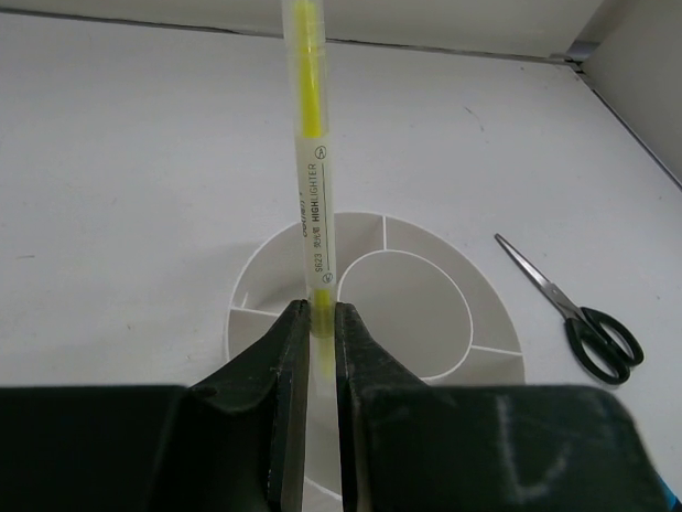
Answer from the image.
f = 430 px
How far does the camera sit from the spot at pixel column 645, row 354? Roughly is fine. Roughly 37 centimeters from the viewpoint.
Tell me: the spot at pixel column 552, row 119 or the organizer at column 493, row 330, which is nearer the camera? The organizer at column 493, row 330.
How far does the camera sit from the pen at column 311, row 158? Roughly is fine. Looks like 12 centimeters.
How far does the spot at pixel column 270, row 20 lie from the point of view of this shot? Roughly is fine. Its depth is about 48 centimeters.
